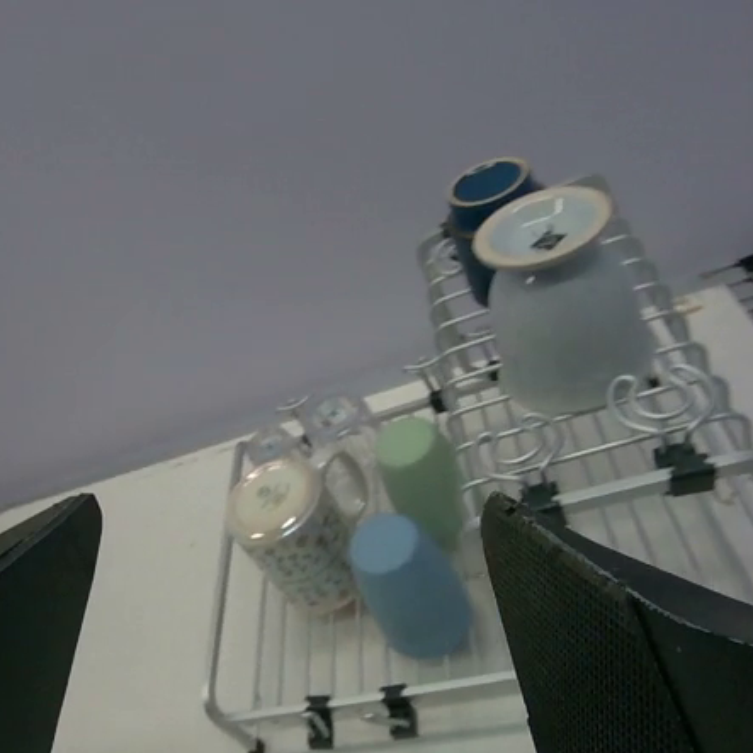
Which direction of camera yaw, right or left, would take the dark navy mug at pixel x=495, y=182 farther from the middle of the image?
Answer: left
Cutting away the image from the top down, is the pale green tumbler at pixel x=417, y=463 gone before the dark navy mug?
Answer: no
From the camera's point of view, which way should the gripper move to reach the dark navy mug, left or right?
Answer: right
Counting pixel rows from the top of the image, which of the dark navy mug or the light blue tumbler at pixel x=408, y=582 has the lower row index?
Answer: the dark navy mug
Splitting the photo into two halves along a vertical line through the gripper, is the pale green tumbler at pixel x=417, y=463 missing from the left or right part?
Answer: left
